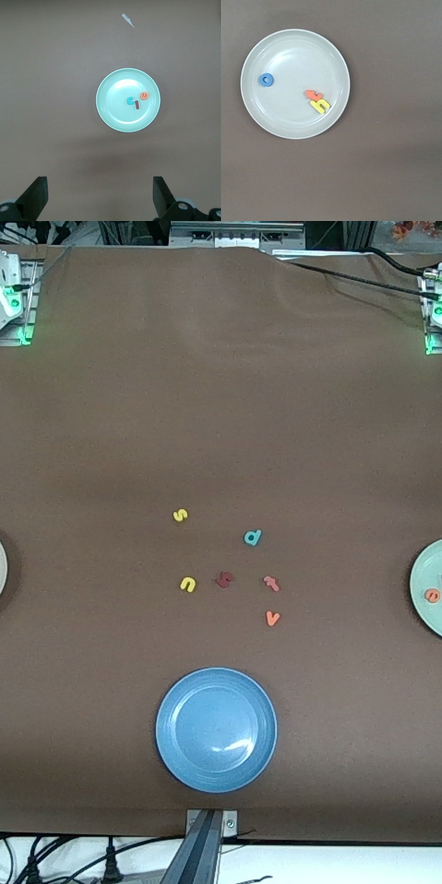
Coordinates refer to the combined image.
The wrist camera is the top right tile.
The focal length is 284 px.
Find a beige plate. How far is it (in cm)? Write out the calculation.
Position in the image: (291, 118)
Opposite edges: (295, 28), (295, 139)
Apparent size = 139 − 28 = 111 px
Real size ≈ 20.1 cm
Depth = focal length × real size / apparent size = 284 × 20.1 / 111 = 51.4 cm
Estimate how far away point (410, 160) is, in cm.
56.1
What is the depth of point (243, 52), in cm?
52.5
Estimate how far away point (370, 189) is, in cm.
58.1
